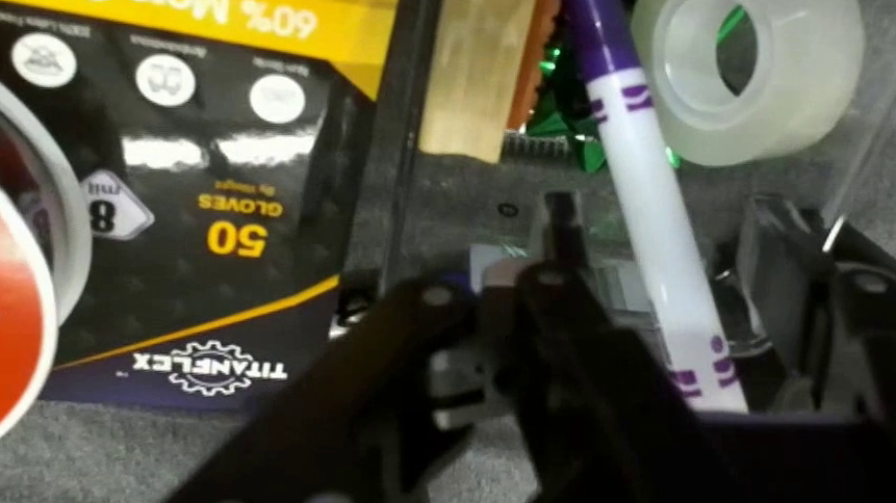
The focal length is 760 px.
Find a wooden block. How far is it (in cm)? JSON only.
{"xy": [482, 33], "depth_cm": 16.3}
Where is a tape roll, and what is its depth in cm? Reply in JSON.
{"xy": [753, 49], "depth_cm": 17.8}
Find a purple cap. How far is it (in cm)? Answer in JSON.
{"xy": [597, 14], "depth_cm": 18.3}
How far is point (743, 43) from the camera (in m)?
0.180
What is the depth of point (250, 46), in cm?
15.5
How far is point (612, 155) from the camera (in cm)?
18.2
